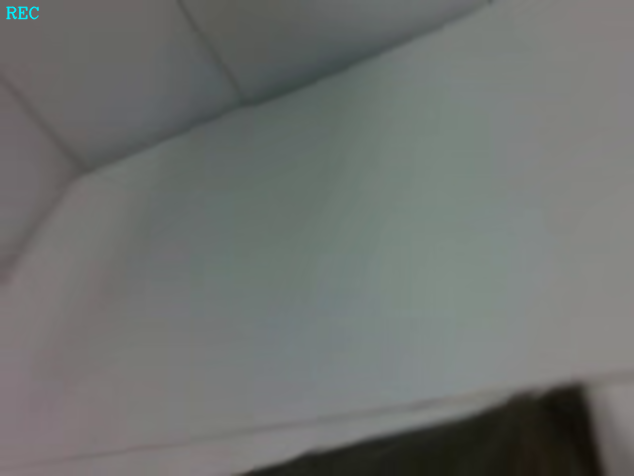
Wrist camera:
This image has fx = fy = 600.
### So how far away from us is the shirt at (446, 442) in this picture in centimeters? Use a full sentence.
Seen from the camera, the shirt at (446, 442) lies at a depth of 34.4 cm.

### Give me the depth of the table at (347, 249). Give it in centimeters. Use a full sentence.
From the lens, the table at (347, 249) is about 53.2 cm away.

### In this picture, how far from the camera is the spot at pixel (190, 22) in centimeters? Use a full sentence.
The spot at pixel (190, 22) lies at roughly 85.5 cm from the camera.

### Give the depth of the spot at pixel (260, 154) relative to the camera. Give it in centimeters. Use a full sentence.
In camera coordinates, the spot at pixel (260, 154) has a depth of 77.3 cm.

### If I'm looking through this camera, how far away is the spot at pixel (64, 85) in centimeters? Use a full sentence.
From where the picture was taken, the spot at pixel (64, 85) is about 95.8 cm away.

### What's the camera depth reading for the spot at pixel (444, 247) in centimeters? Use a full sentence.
Looking through the camera, the spot at pixel (444, 247) is about 47.4 cm away.

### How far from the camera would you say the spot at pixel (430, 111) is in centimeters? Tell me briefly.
The depth of the spot at pixel (430, 111) is 64.9 cm.

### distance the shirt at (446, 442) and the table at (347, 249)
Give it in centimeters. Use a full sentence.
A straight line from the shirt at (446, 442) to the table at (347, 249) would be 22.2 cm long.

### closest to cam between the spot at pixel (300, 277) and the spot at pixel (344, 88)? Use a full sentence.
Of the spot at pixel (344, 88) and the spot at pixel (300, 277), the one nearer the lens is the spot at pixel (300, 277).

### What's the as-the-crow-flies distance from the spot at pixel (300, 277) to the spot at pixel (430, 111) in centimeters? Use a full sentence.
The 3D distance between the spot at pixel (300, 277) and the spot at pixel (430, 111) comes to 24.7 cm.

